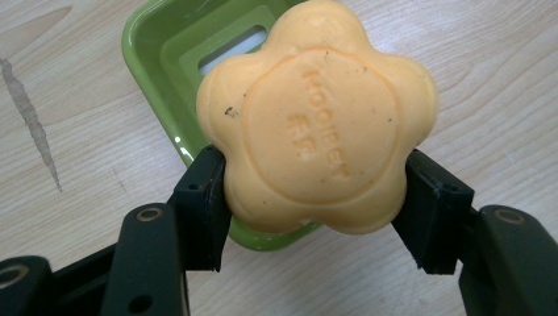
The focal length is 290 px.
Point to the orange flower-shaped soap.
Answer:
(317, 121)
is pixel (517, 113) closer than 0.088 meters to the camera
(yes/no)
Answer:
No.
